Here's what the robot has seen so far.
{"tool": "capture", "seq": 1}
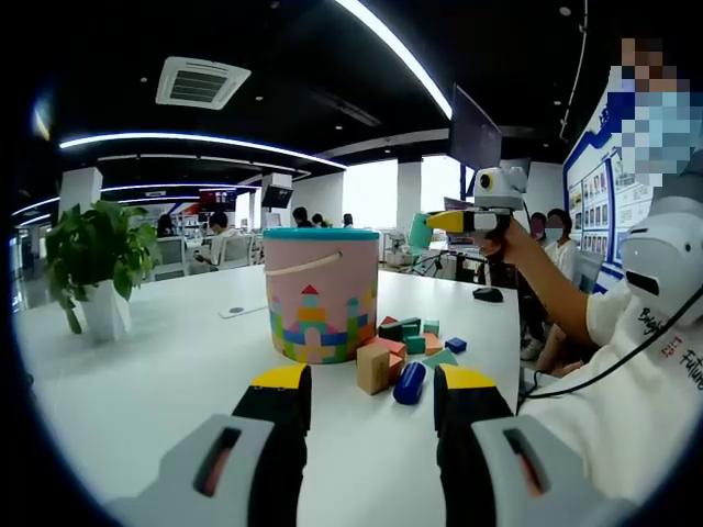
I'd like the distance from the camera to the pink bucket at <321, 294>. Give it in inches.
12.3
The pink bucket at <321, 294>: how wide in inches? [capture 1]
6.8
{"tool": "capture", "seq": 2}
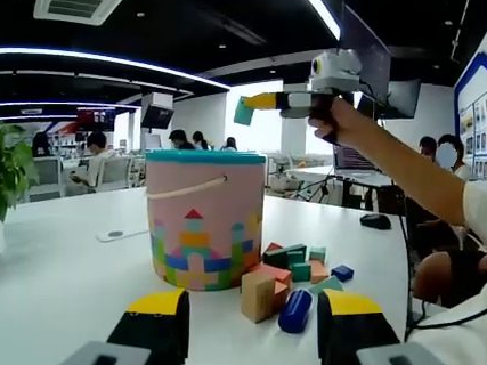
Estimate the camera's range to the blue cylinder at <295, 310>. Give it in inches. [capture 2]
9.9
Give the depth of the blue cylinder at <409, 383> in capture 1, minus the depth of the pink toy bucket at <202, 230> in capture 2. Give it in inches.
-2.7
